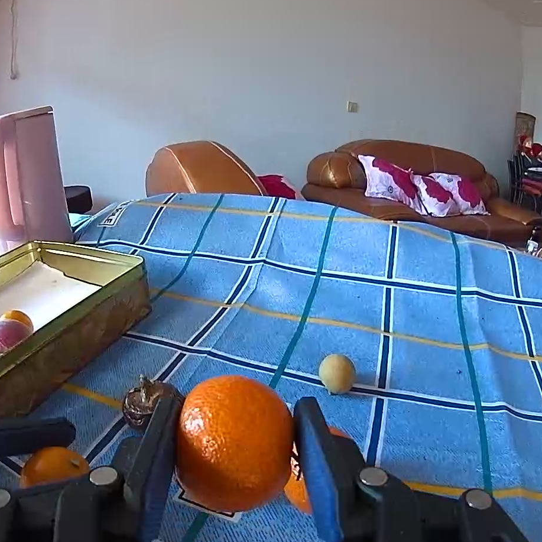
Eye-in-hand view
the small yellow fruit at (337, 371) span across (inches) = 1.0
